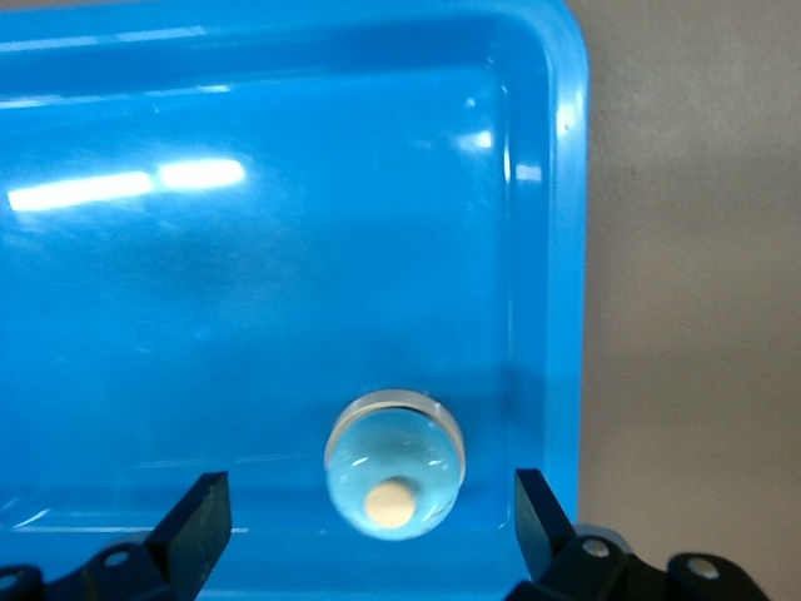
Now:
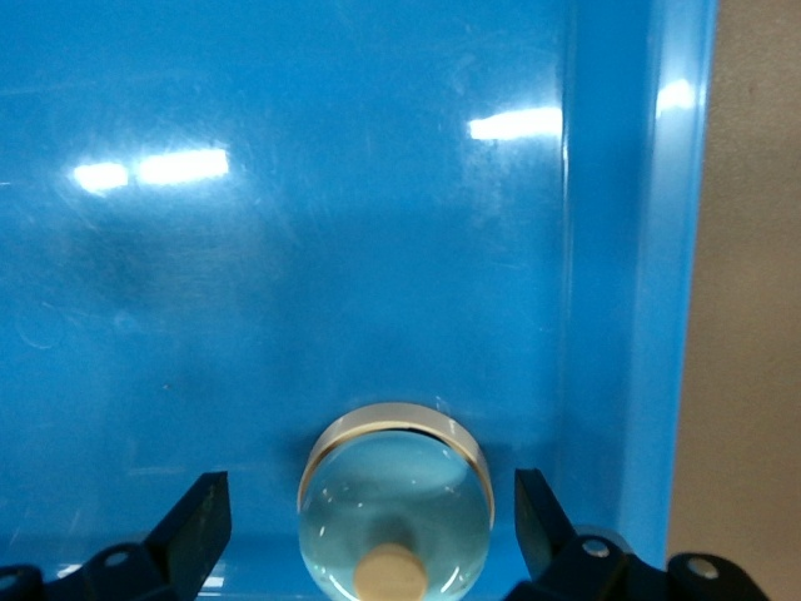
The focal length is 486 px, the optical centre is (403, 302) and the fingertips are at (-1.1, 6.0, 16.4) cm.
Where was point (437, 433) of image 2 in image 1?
[423, 410]
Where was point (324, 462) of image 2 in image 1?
[345, 431]
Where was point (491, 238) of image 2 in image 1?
[458, 245]
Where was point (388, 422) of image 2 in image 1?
[390, 402]
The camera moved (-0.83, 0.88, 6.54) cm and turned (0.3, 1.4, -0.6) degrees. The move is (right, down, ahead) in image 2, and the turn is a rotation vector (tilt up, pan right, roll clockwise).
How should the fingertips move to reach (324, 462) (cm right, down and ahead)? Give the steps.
Same point in image 1: (345, 431)
Lens distortion: small
Without the rotation = (345, 431) rotated by (-0.3, -1.4, 0.6) degrees = (331, 433)
Disparity in y = 433 - 462 = -29 px
Pixels from centre = 433 - 302 = 131 px
Depth = (focal length * move down - pixels from centre * move ahead) / disparity = (486 * 0.88 - 131 * 6.54) / (-29) = (427.68 - 856.74) / (-29) = -429.06 / (-29) = 14.8 cm
Right of the camera = (x - centre x) * depth / focal length = (324 - 403) * 14.8 / 486 = -2.4 cm
Down from the camera = (y - centre y) * depth / focal length = (462 - 302) * 14.8 / 486 = 4.9 cm
Offset = (right, down, depth) - fingertips = (-2.4, 4.9, 14.8) - (-1.1, 6.0, 16.4) = (-1.3, -1.1, -1.6) cm
Is that point where the fingertips would close? maybe
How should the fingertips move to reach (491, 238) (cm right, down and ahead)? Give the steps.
Same point in image 1: (458, 245)
Lens distortion: small
Without the rotation = (458, 245) rotated by (-0.3, -1.4, 0.6) degrees = (447, 248)
Disparity in x = 447 - 491 = -44 px
Pixels from centre = 447 - 403 = 44 px
Depth = (focal length * move right - pixels from centre * move ahead) / disparity = (486 * (-0.83) - 44 * 6.54) / (-44) = (-403.38 - 287.76) / (-44) = -691.14 / (-44) = 15.7 cm
Right of the camera = (x - centre x) * depth / focal length = (491 - 403) * 15.7 / 486 = 2.8 cm
Down from the camera = (y - centre y) * depth / focal length = (238 - 302) * 15.7 / 486 = -2.1 cm
Offset = (right, down, depth) - fingertips = (2.8, -2.1, 15.7) - (-1.1, 6.0, 16.4) = (3.9, -8.1, -0.7) cm
Is that point where the fingertips would close? no
